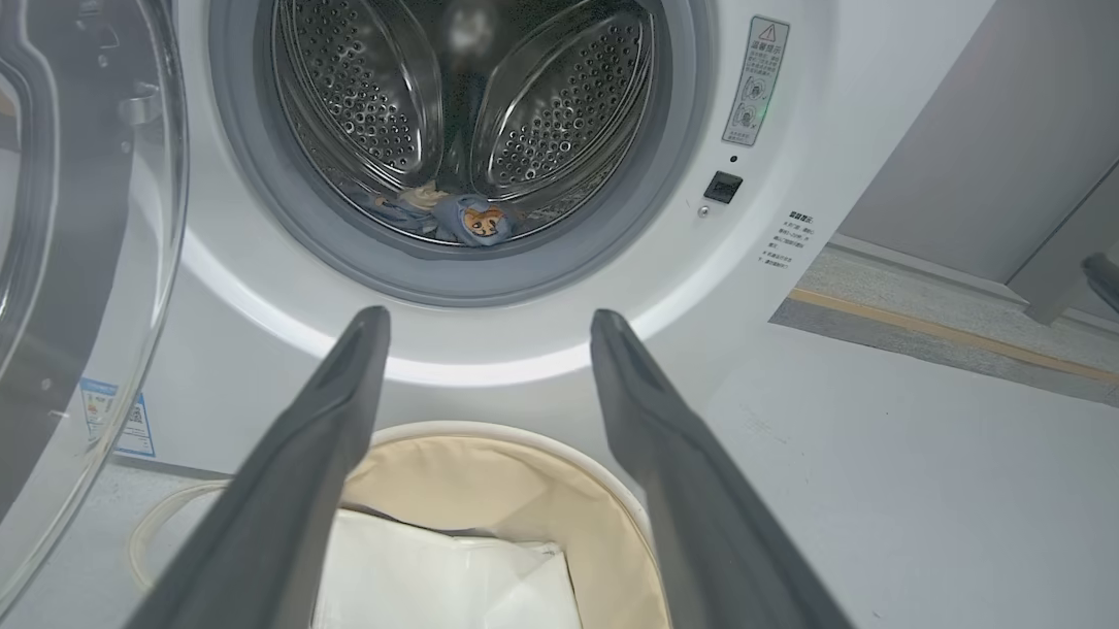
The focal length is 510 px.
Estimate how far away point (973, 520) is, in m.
0.875
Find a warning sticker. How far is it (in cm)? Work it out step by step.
Position in the image: (767, 38)
Endpoints: (740, 145), (771, 20)
Size in the image = √((771 − 740)² + (145 − 20)²) = 129 px
Real size ≈ 8.4 cm
Distance from the camera = focal length × real size / size in the image = 510 × 8.4 / 129 = 33.2 cm
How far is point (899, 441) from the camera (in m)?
1.010
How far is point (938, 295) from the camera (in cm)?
147.8
